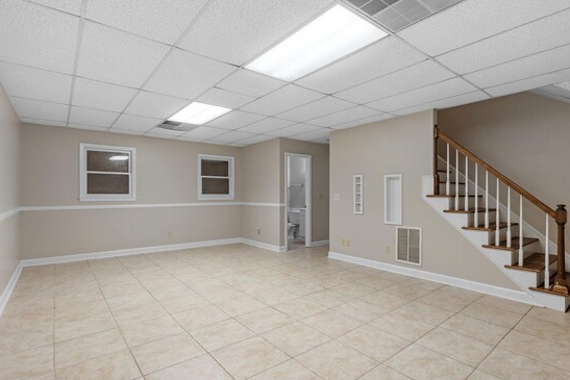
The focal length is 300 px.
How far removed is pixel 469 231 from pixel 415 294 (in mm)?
1163

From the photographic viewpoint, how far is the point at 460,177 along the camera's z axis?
5106 mm

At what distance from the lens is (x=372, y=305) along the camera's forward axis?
3430 millimetres

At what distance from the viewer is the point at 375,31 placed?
91.7 inches

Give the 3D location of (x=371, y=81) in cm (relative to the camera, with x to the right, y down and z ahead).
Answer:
(96, -120, 330)

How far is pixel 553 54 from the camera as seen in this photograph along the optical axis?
2.61m

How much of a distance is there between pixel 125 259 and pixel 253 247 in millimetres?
2736

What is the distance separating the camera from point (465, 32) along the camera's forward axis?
231 cm

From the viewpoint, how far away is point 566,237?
4.20 m

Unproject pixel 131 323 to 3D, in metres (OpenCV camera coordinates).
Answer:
(-1.56, 1.36, 3.01)

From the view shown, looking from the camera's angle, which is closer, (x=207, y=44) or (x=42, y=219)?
(x=207, y=44)

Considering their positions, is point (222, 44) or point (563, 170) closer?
point (222, 44)

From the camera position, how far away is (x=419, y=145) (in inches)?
179

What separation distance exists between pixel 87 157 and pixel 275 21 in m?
5.38

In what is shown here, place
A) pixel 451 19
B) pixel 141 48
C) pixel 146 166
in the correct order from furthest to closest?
pixel 146 166 → pixel 141 48 → pixel 451 19

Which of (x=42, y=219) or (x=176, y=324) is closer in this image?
(x=176, y=324)

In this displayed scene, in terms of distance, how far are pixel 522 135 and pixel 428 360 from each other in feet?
13.3

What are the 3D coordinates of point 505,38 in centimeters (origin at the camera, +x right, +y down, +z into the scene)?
(176, -121, 237)

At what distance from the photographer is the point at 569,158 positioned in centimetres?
418

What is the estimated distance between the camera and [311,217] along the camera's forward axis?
284 inches

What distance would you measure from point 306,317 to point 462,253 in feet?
8.19

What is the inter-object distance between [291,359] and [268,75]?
2.70 m

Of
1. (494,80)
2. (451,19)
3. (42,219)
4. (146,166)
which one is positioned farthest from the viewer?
(146,166)
